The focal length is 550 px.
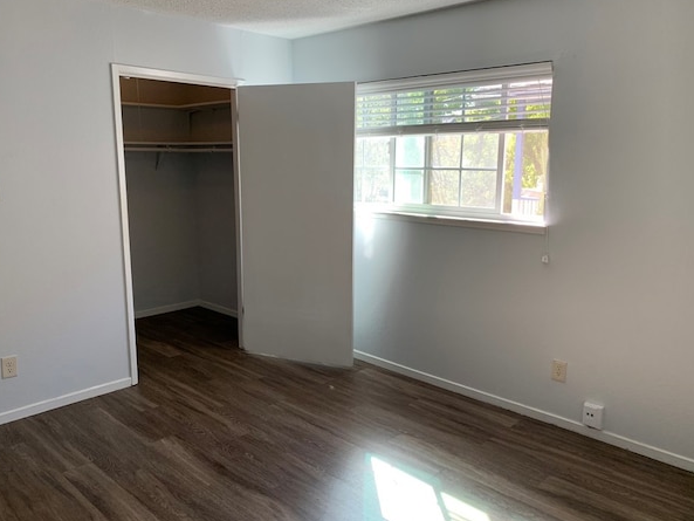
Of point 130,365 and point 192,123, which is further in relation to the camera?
point 192,123

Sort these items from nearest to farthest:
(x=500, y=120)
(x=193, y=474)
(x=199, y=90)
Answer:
(x=193, y=474)
(x=500, y=120)
(x=199, y=90)

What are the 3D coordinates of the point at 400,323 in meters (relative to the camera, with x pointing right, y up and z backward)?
(0.37, -0.43, -3.72)

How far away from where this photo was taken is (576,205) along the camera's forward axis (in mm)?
2810

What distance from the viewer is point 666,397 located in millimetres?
2634

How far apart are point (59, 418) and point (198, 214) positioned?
8.50 ft

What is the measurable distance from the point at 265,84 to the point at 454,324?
2.19 m

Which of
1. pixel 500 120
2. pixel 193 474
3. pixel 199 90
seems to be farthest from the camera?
pixel 199 90

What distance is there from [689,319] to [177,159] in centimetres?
426

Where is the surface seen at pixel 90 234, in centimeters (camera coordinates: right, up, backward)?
(-153, 15, -326)

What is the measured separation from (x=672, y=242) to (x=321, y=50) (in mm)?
2653

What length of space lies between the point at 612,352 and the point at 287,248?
7.07 ft

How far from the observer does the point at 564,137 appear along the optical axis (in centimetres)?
282

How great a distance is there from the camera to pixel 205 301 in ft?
17.6

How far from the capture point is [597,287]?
279 cm

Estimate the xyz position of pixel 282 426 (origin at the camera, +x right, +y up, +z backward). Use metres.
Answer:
(-0.35, -0.91, -2.99)

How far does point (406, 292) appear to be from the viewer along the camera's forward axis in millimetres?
3638

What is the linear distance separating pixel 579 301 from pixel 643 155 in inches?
30.8

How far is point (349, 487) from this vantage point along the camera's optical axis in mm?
2442

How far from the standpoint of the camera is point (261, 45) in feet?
13.1

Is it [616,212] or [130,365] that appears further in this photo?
[130,365]

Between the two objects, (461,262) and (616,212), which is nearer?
(616,212)

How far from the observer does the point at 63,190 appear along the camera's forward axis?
10.2 ft
